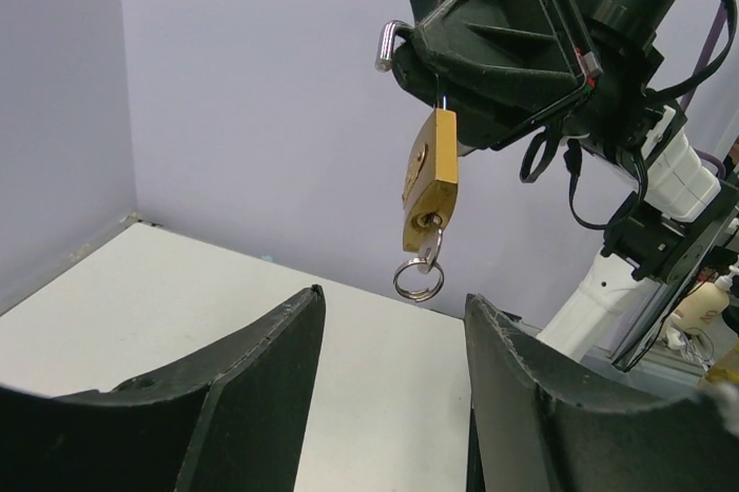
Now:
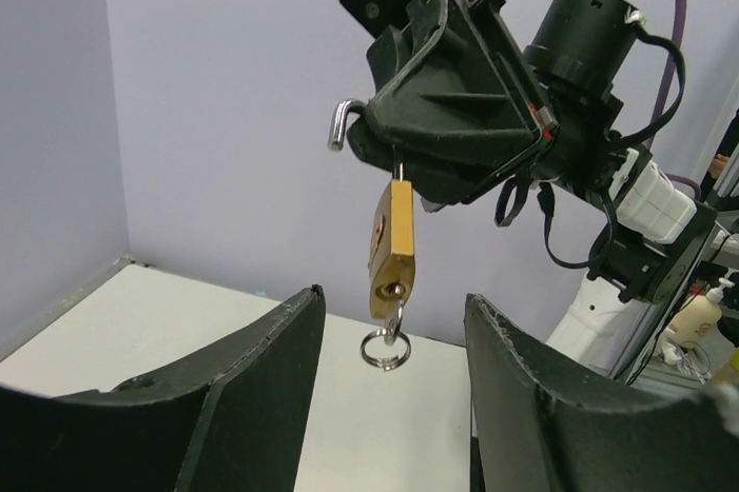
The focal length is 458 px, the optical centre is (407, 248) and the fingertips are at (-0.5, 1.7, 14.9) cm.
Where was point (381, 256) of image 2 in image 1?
[422, 184]
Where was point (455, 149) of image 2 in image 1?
[498, 86]
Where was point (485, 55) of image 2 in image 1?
out of view
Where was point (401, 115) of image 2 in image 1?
[448, 43]
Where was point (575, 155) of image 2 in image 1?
[608, 111]
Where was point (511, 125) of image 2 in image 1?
[555, 68]
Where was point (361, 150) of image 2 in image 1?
[404, 77]
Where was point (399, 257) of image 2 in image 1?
[441, 185]
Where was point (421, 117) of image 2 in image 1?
[467, 48]
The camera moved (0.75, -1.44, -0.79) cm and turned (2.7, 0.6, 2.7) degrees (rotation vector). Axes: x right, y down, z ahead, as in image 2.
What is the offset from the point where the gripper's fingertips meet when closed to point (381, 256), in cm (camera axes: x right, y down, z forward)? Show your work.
Match in image 1: (422, 184)
Lens distortion: small
Corrected for the turn = (422, 184) rotated by (-2.7, -0.6, -2.7) degrees = (415, 205)
Shift in y = 205 - 256 = -51 px
Pixels from centre = 205 - 248 = -43 px
Depth = (focal length · move down - pixels from centre · move ahead) / shift = (458 · (-1.44) - (-43) · (-0.79)) / (-51) = (-659.52 - 33.97) / (-51) = -693.49 / (-51) = 13.6 cm
Right of the camera = (x - centre x) · depth / focal length = (381 - 407) · 13.6 / 458 = -0.8 cm
Down from the camera = (y - centre y) · depth / focal length = (256 - 248) · 13.6 / 458 = 0.2 cm
Offset = (right, down, depth) - fingertips = (-0.8, 0.2, 13.6) - (-0.5, 1.7, 14.9) = (-0.3, -1.5, -1.3) cm
Would the fingertips close on that exact spot? no
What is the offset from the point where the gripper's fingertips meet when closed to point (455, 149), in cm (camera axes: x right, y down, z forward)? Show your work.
Match in image 1: (498, 86)
Lens distortion: small
Corrected for the turn = (498, 86) rotated by (-2.7, -0.6, -2.7) degrees = (485, 106)
Shift in y = 106 - 149 = -43 px
Pixels from centre = 106 - 248 = -142 px
Depth = (focal length · move down - pixels from centre · move ahead) / shift = (458 · (-1.44) - (-142) · (-0.79)) / (-43) = (-659.52 - 112.18) / (-43) = -771.7 / (-43) = 17.9 cm
Right of the camera = (x - centre x) · depth / focal length = (455 - 407) · 17.9 / 458 = 1.9 cm
Down from the camera = (y - centre y) · depth / focal length = (149 - 248) · 17.9 / 458 = -3.9 cm
Offset = (right, down, depth) - fingertips = (1.9, -3.9, 17.9) - (-0.5, 1.7, 14.9) = (2.4, -5.6, 3.0) cm
Would the fingertips close on that exact spot? no
